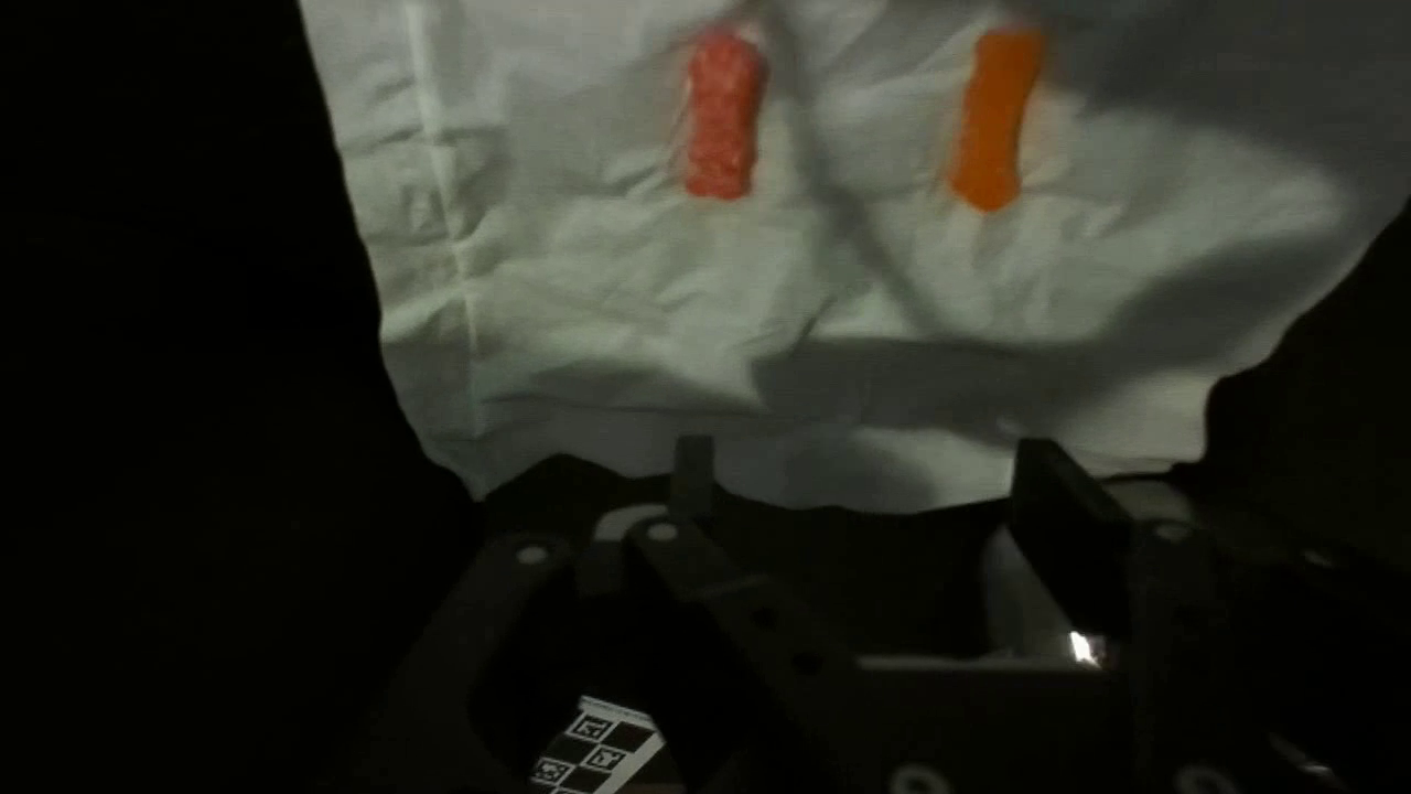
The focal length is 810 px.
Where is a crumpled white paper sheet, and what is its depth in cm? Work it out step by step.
Location: (596, 253)
Opposite edges: (369, 256), (1361, 256)
Apparent size = 1361 - 369 = 992 px
True size: about 20.8 cm
Depth = focal length * true size / apparent size = 810 * 20.8 / 992 = 17.0 cm
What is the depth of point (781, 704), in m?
0.081
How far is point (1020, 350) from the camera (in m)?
0.189
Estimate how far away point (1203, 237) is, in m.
0.164
